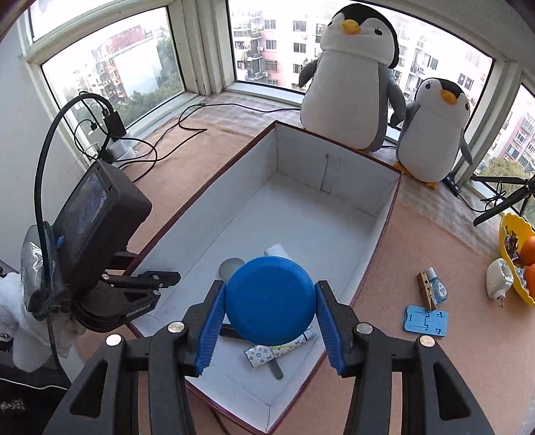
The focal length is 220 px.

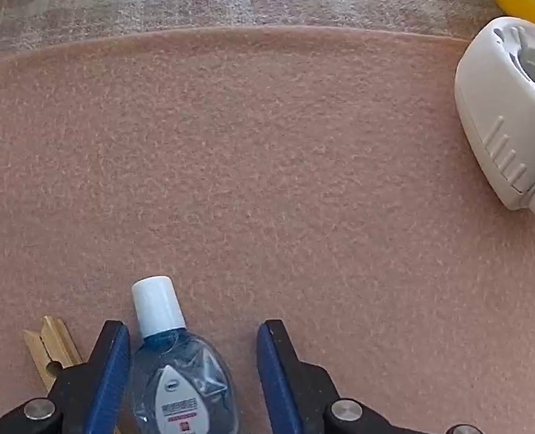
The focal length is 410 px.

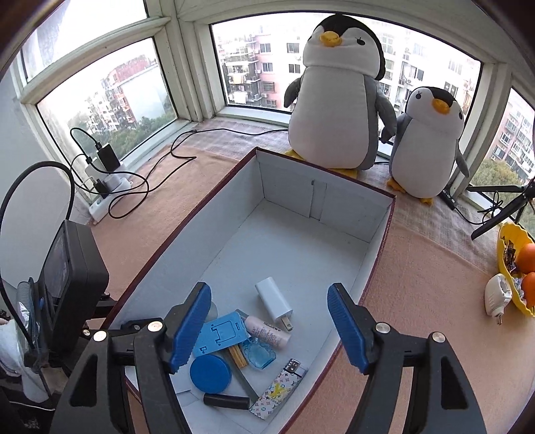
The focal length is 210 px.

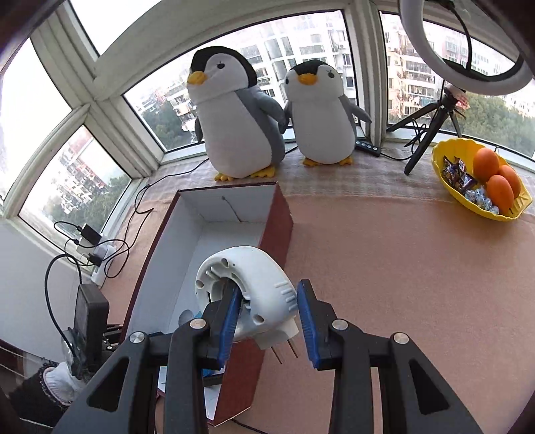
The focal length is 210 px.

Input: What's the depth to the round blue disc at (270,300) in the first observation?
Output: 4.0 inches
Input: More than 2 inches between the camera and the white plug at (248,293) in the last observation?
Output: yes
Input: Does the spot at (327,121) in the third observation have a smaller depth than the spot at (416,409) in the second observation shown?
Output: no
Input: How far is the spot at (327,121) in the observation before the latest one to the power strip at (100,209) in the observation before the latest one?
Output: 19.9 inches
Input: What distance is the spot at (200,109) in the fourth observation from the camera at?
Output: 13.4 inches
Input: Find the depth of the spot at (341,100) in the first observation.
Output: 13.1 inches
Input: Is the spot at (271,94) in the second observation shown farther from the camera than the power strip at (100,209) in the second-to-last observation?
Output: no
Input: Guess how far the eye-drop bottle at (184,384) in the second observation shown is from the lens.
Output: 4.1 inches
